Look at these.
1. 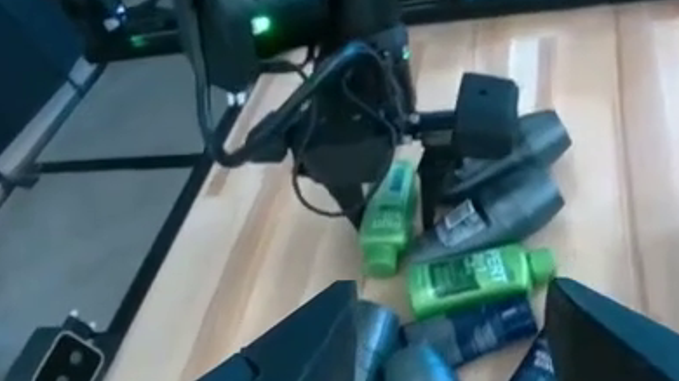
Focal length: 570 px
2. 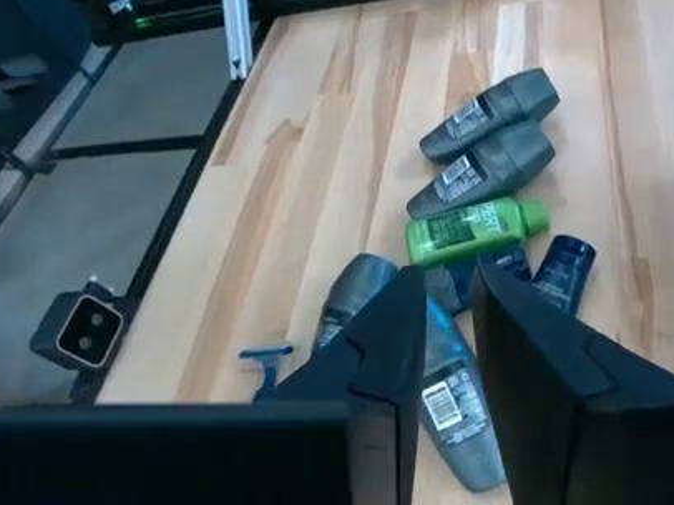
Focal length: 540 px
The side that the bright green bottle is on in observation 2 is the right.
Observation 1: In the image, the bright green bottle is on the right.
